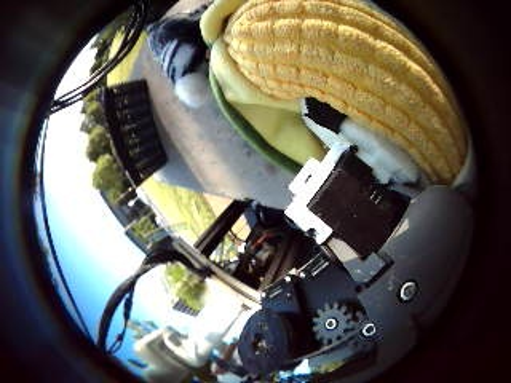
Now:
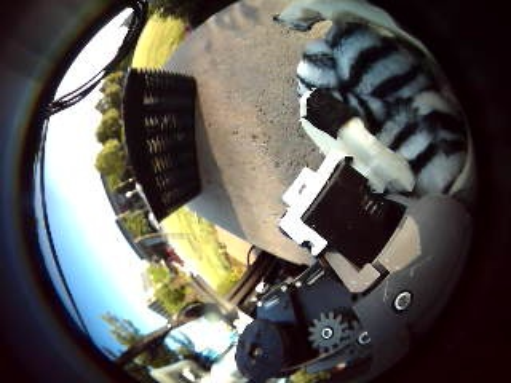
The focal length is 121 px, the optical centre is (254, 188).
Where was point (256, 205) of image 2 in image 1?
[192, 149]
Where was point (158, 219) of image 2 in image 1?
[135, 182]
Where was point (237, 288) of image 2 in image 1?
[203, 237]
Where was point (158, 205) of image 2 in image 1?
[133, 170]
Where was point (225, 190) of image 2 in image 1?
[176, 148]
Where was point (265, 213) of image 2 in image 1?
[198, 153]
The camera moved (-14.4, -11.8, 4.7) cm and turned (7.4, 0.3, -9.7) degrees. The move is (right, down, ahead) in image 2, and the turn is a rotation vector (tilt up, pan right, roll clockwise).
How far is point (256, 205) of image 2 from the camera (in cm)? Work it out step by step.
In image 1: (192, 149)
Lens distortion: too large to triangulate
Depth by eye ≈ 23.5 cm
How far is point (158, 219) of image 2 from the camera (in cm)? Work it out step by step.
In image 1: (135, 182)
Lens distortion: too large to triangulate
Depth by eye ≈ 23.3 cm
